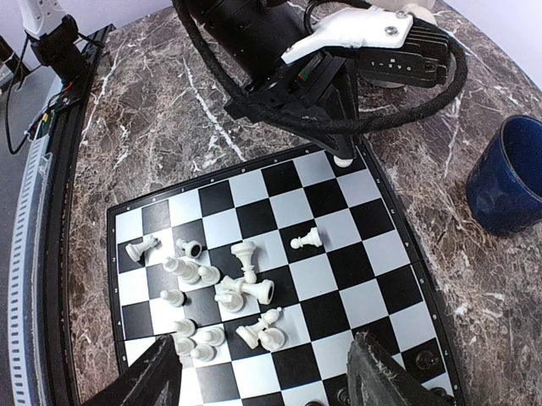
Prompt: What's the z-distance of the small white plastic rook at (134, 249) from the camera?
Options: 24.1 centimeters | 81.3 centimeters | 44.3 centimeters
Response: 24.1 centimeters

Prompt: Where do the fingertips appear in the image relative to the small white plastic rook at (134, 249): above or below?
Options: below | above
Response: below

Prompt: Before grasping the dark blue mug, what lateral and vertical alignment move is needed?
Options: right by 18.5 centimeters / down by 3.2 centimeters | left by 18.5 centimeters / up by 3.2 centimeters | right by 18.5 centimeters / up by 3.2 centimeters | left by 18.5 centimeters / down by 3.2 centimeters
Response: right by 18.5 centimeters / up by 3.2 centimeters

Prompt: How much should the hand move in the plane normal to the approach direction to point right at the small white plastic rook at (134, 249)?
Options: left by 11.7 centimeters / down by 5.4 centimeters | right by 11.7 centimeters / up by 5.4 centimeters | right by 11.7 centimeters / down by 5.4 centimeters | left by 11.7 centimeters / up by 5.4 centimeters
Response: left by 11.7 centimeters / down by 5.4 centimeters

